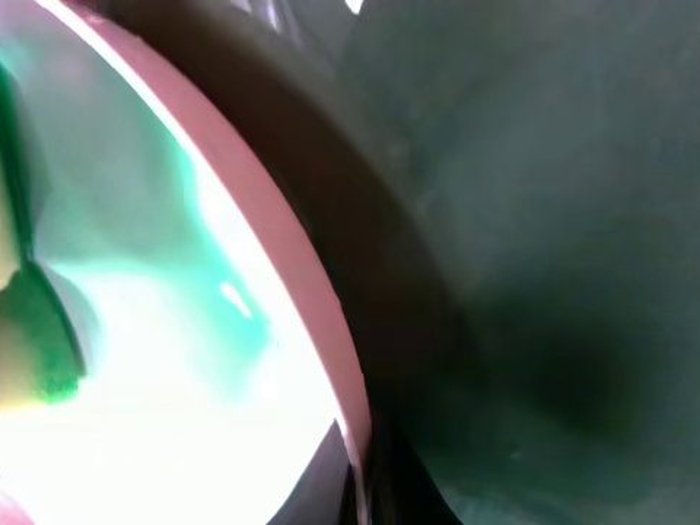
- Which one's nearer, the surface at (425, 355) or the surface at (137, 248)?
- The surface at (425, 355) is nearer the lens.
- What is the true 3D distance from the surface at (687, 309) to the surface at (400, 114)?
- Around 49 mm, point to point.
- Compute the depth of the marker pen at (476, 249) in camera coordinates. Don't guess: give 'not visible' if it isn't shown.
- not visible
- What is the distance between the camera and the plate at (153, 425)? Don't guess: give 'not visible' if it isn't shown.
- 140 mm.
